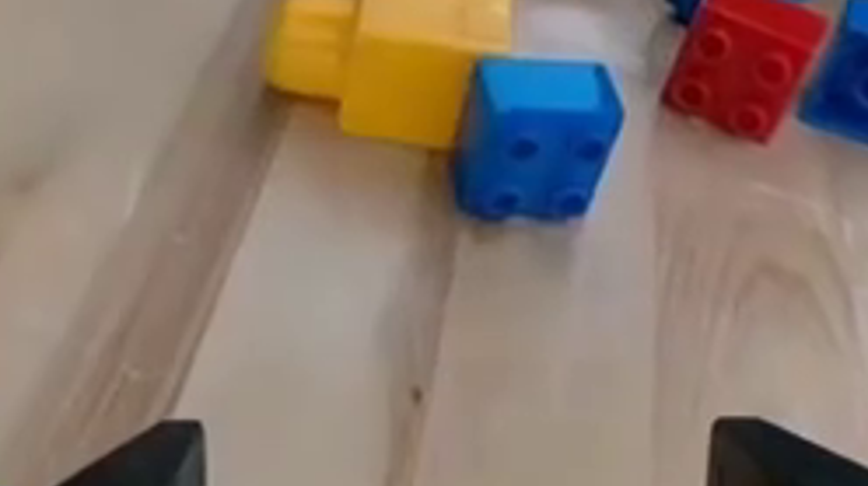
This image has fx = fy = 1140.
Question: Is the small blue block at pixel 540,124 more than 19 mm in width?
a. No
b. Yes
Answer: b.

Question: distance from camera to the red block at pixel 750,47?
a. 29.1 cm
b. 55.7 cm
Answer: a.

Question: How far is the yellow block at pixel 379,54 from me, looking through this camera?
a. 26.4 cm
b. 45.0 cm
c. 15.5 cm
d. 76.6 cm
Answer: a.

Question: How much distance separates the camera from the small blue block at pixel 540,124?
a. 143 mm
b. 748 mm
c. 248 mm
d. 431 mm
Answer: c.

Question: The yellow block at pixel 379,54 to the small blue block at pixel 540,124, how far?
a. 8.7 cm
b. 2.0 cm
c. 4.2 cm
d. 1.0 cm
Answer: c.

